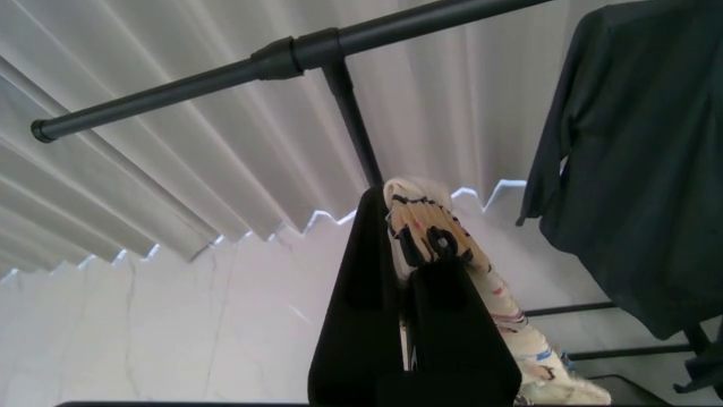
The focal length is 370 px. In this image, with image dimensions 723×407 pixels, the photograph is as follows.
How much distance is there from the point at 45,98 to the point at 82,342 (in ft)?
3.76

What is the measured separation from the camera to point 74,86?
0.97 m

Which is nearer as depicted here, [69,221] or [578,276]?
[578,276]

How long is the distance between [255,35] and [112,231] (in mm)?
1224

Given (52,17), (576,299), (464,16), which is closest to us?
(464,16)

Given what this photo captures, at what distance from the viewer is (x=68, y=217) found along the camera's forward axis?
1.51 m

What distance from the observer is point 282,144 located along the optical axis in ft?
4.02

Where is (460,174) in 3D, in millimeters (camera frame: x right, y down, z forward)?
(378, -112, 1405)

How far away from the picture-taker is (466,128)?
3.912 ft

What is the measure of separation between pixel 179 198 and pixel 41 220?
682mm

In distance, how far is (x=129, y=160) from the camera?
1251 mm

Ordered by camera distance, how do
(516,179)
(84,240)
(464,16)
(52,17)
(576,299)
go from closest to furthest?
(464,16) < (52,17) < (576,299) < (516,179) < (84,240)

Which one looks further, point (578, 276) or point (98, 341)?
point (98, 341)

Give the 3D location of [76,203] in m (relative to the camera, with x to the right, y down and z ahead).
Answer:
(-1.135, 0.000, 1.440)

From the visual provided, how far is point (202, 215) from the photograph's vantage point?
4.904ft

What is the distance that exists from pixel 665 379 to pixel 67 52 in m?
1.78

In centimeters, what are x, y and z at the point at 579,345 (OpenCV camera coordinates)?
(65.8, 42.8, 110.0)

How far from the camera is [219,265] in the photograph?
161.7 centimetres

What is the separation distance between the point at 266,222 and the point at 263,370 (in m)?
0.58

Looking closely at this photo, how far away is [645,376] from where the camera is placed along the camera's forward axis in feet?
3.34

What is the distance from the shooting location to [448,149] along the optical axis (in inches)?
50.86

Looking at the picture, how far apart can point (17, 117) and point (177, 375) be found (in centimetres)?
102.8
